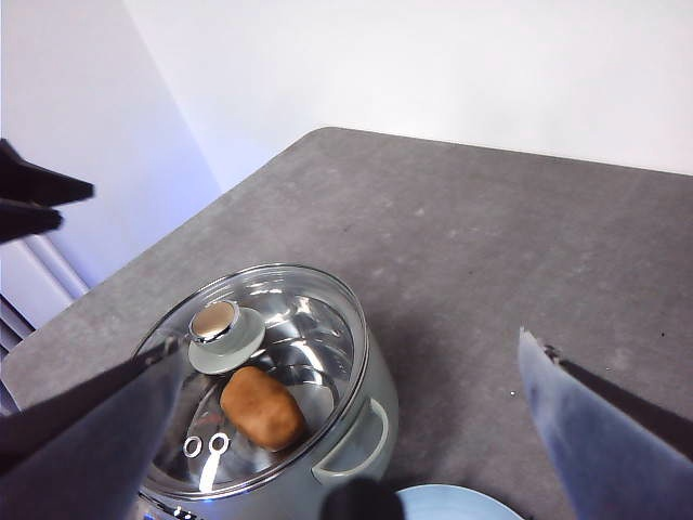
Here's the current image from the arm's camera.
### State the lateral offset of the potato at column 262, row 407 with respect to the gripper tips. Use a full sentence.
The arm's lateral step to align the jaws with the potato at column 262, row 407 is 8.4 cm to the left.

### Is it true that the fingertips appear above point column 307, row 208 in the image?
No.

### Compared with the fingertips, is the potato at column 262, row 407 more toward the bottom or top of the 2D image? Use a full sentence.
The potato at column 262, row 407 is nearer the bottom of the 2D image than the fingertips.

